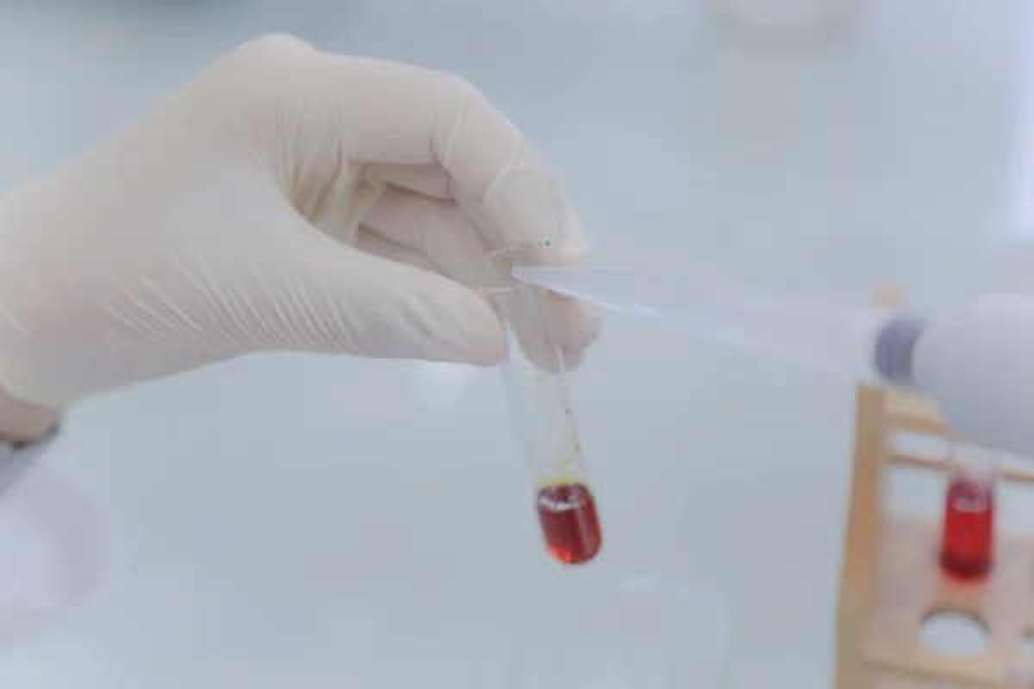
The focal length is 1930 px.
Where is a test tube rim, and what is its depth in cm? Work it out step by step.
Location: (493, 259)
Edges: (474, 283), (535, 252)
Size in the image = √((535 - 474)² + (283 - 252)²) = 68 px
Physical size ≈ 1.6 cm
Distance from the camera = focal length × physical size / size in the image = 1930 × 1.6 / 68 = 45.4 cm
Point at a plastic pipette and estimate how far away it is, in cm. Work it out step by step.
Location: (735, 316)
Edges: (514, 271), (872, 347)
Size in the image = √((872 - 514)² + (347 - 271)²) = 366 px
Physical size ≈ 6.8 cm
Distance from the camera = focal length × physical size / size in the image = 1930 × 6.8 / 366 = 35.9 cm
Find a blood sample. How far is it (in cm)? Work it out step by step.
Location: (543, 410)
Edges: (502, 248), (581, 562)
Size in the image = √((581 - 502)² + (562 - 248)²) = 324 px
Physical size ≈ 7.8 cm
Distance from the camera = focal length × physical size / size in the image = 1930 × 7.8 / 324 = 46.5 cm
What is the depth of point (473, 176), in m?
0.451
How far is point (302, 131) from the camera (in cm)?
45.5
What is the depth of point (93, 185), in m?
0.453
